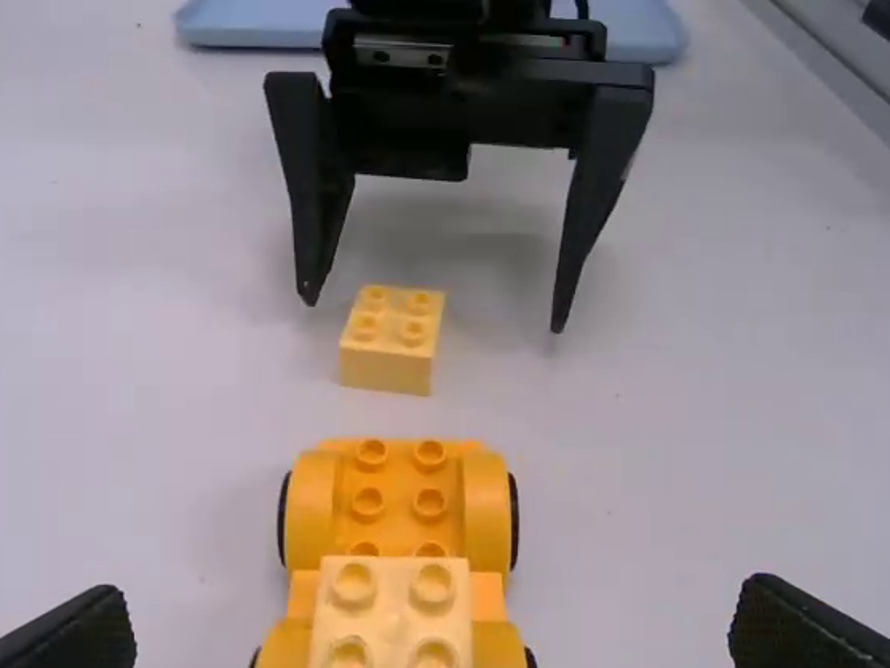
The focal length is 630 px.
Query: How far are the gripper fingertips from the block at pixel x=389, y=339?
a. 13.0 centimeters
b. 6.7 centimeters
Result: a.
